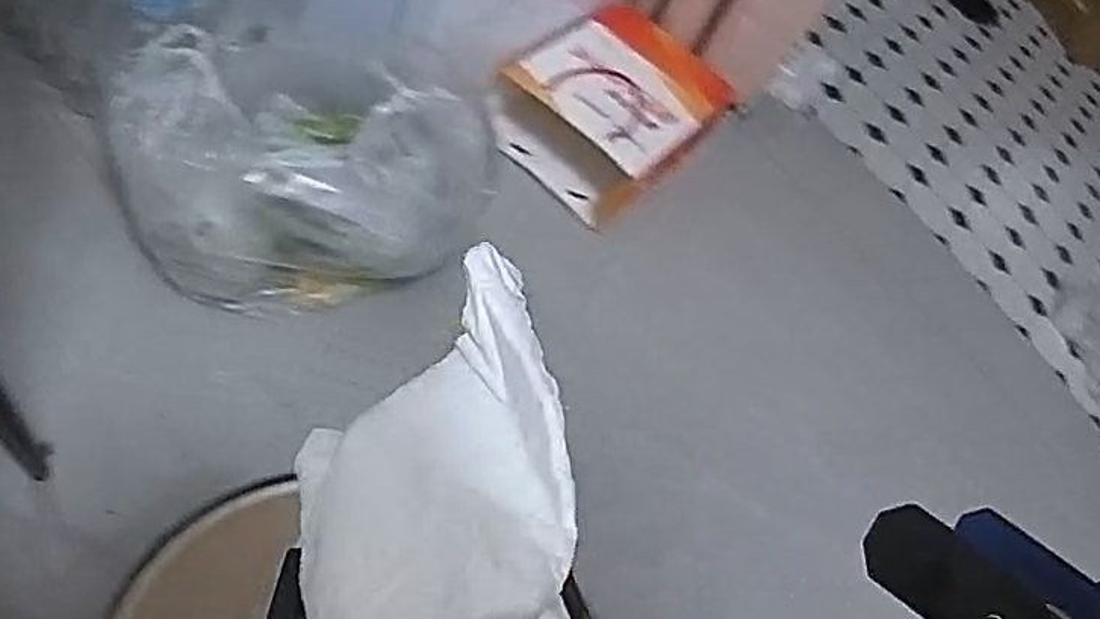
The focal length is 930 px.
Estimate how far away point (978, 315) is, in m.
1.23
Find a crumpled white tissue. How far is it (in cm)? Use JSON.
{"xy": [445, 583], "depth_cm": 9.2}
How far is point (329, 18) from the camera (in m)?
1.00
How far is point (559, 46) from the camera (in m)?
1.11
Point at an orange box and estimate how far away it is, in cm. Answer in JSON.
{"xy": [616, 99], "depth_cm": 108.9}
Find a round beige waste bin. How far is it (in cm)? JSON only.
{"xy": [179, 583], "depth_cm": 42.5}
